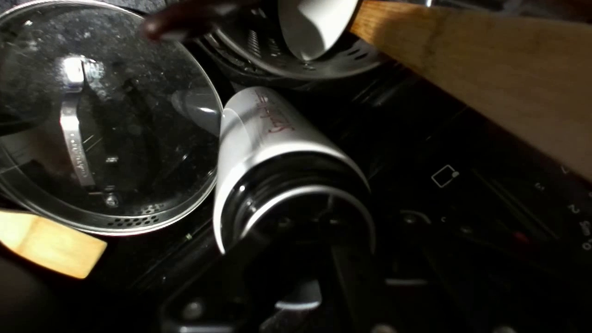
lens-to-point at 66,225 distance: 13.8in
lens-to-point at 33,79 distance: 11.9in
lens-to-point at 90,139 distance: 11.2in
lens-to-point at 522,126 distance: 3.0in
